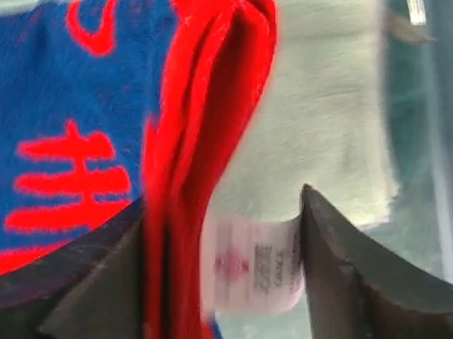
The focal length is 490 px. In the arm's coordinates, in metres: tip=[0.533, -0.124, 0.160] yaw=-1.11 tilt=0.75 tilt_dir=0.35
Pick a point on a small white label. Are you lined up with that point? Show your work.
Small white label: at (253, 273)
Spot straight below the gripper: (232, 199)
Offset right in the picture: about 0.005 m
Offset up in the picture: about -0.015 m
Picture right, in the arm's axes = (cos(yaw), sin(yaw)) = (cos(-1.11), sin(-1.11)) = (0.445, -0.896)
Picture up, in the arm's axes = (-sin(yaw), cos(yaw)) = (0.896, 0.445)
Move = offset right * picture right + offset up * picture up = 0.005 * (0.445, -0.896) + (-0.015) * (0.896, 0.445) = (-0.011, -0.011) m
New position = tip + move = (0.533, -0.124) + (-0.011, -0.011) = (0.522, -0.135) m
Distance to move = sqrt((-0.011)^2 + (-0.011)^2) = 0.016 m
Lined up (within 0.02 m)? 0.016 < 0.02, so yes
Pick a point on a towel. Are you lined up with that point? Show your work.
Towel: at (3, 131)
Spot straight below the gripper: (232, 199)
Offset right in the picture: about -0.091 m
Offset up in the picture: about 0.015 m
Picture right, in the arm's axes = (cos(yaw), sin(yaw)) = (cos(-1.11), sin(-1.11)) = (0.445, -0.896)
Picture up, in the arm's axes = (-sin(yaw), cos(yaw)) = (0.896, 0.445)
Move = offset right * picture right + offset up * picture up = -0.091 * (0.445, -0.896) + 0.015 * (0.896, 0.445) = (-0.027, 0.088) m
New position = tip + move = (0.533, -0.124) + (-0.027, 0.088) = (0.506, -0.036) m
Distance to move = sqrt((-0.027)^2 + 0.088^2) = 0.092 m
Lined up (within 0.02 m)? 0.092 >= 0.02, so no
